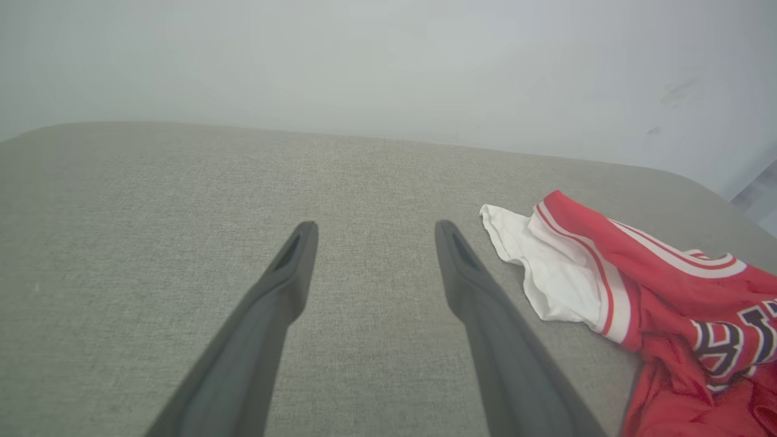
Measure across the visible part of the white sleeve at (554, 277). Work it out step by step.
Actual size ≈ 12.2 cm
Edge pixels: (511, 211), (583, 321)
Apparent size = √((583 - 511)² + (321 - 211)²) = 131 px
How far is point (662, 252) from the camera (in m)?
0.235
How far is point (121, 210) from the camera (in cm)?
24.3
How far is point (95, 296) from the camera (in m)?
0.187
